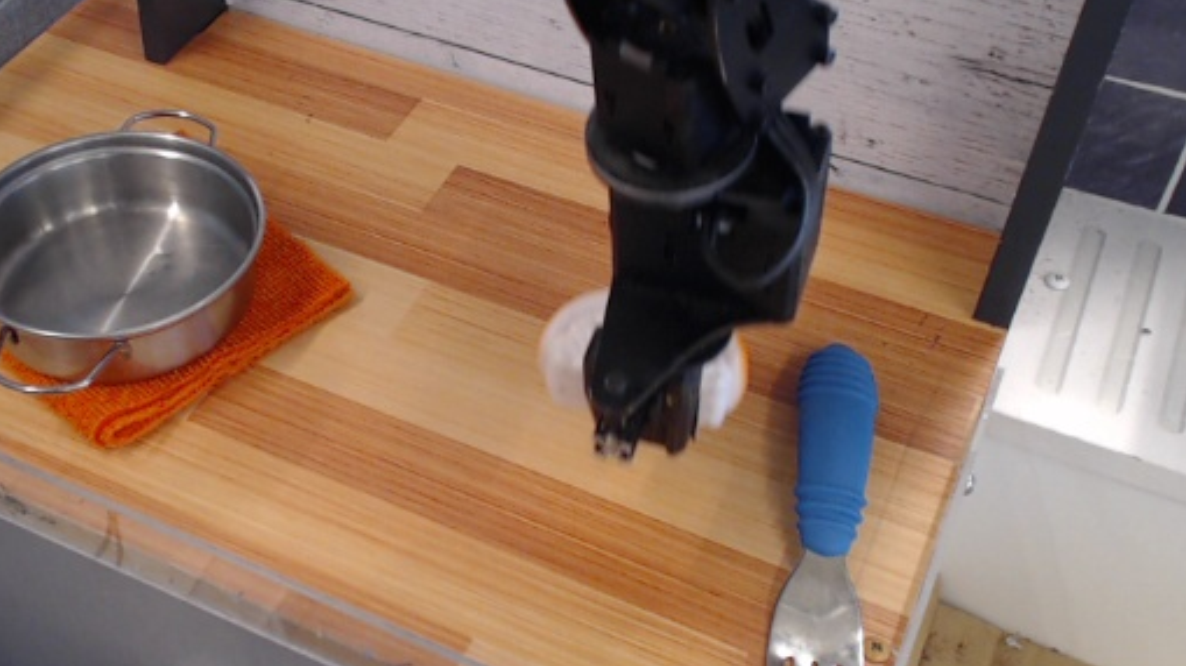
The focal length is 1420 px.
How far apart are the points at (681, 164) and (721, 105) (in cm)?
1.6
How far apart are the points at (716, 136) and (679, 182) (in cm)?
1.3
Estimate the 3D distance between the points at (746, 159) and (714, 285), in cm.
3.8
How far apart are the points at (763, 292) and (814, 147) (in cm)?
3.9
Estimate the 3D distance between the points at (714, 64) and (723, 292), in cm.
8.0
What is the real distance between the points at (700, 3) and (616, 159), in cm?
6.3
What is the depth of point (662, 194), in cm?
32.2
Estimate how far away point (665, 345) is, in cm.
35.2
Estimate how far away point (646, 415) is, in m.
0.372
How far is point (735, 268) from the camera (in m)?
0.343
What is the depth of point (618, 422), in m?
0.358
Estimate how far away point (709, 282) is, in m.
0.352
